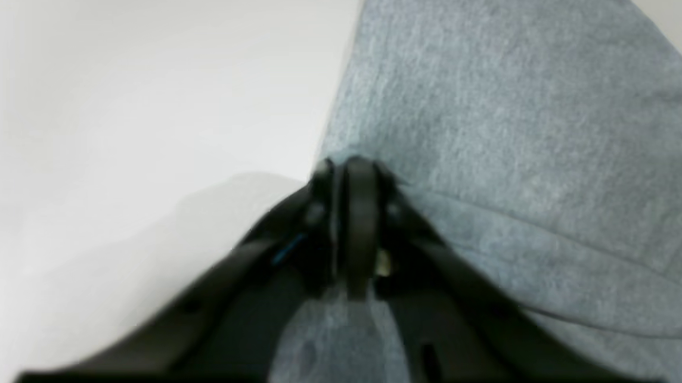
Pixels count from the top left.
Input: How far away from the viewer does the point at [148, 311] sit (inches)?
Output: Somewhere near 5.4 inches.
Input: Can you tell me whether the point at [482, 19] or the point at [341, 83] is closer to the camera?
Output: The point at [341, 83] is nearer the lens.
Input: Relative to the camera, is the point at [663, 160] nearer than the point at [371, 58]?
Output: nope
